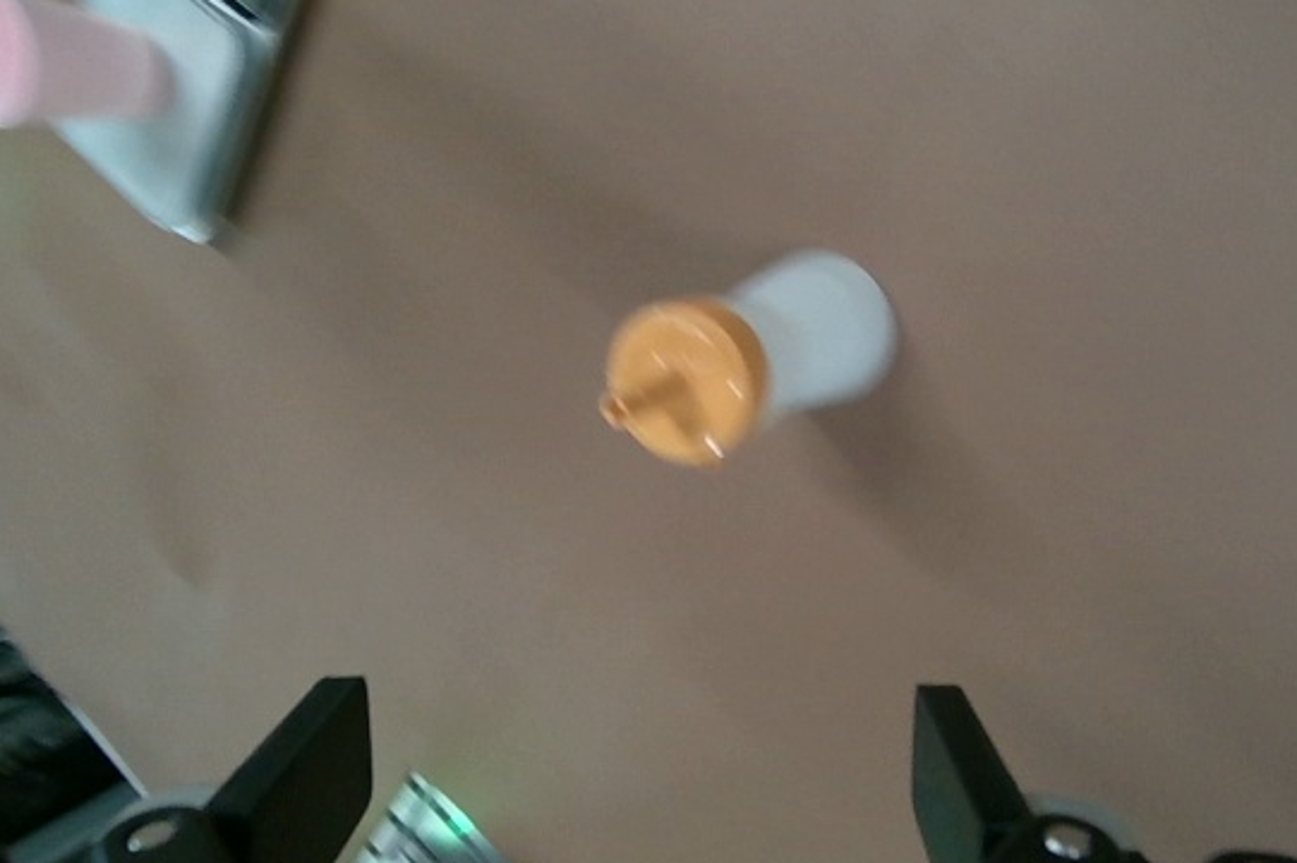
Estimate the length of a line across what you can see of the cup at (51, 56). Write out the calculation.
Real size ≈ 7.2 cm
Endpoints: (31, 122), (68, 3)
Size in the image = sqrt((68 - 31)^2 + (122 - 3)^2) = 125 px
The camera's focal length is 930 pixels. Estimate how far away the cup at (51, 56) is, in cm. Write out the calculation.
Depth = focal length * real size / size in the image = 930 * 7.2 / 125 = 53.6 cm
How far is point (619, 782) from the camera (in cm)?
55.3
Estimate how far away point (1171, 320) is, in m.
0.38
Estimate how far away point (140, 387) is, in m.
0.69
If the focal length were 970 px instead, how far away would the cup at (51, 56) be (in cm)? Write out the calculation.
Depth = focal length * real size / size in the image = 970 * 7.2 / 125 = 55.9 cm
